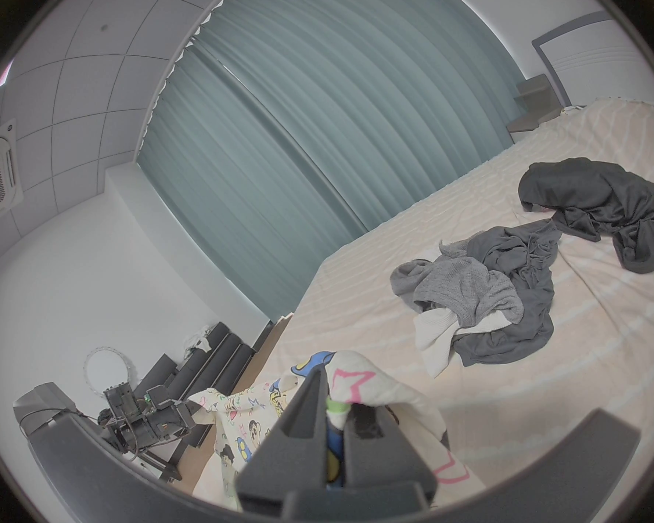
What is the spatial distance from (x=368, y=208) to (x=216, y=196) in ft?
4.637

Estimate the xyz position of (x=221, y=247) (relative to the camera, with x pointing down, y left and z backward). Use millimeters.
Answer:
(-160, 1172, -1944)

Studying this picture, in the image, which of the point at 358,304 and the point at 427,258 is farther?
the point at 358,304

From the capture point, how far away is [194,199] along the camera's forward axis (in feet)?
5.645

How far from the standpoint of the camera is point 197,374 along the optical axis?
1421 millimetres

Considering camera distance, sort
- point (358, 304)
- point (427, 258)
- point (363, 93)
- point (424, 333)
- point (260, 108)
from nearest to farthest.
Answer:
point (424, 333) < point (427, 258) < point (358, 304) < point (363, 93) < point (260, 108)

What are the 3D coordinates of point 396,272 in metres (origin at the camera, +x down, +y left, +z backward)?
(0.026, -0.172, -0.451)

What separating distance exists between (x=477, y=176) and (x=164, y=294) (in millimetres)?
2810

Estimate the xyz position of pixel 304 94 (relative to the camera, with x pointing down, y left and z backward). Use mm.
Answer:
(-1140, 160, -1049)

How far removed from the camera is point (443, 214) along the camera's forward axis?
0.674 m

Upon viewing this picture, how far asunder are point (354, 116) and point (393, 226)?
783 millimetres

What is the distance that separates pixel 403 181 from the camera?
118.9 centimetres

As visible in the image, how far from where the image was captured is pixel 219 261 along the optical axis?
2054 mm

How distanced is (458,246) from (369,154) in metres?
1.075

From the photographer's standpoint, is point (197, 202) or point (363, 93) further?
point (197, 202)

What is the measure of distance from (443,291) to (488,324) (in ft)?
0.294

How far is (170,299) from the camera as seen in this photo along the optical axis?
1.729m

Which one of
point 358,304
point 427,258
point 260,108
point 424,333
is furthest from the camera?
point 260,108

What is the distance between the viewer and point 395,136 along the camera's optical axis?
3.485 feet

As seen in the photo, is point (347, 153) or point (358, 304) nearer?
point (358, 304)

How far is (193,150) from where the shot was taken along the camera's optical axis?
1.438 m

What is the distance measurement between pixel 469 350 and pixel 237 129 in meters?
1.842

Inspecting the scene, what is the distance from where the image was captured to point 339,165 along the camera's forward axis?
1.250m
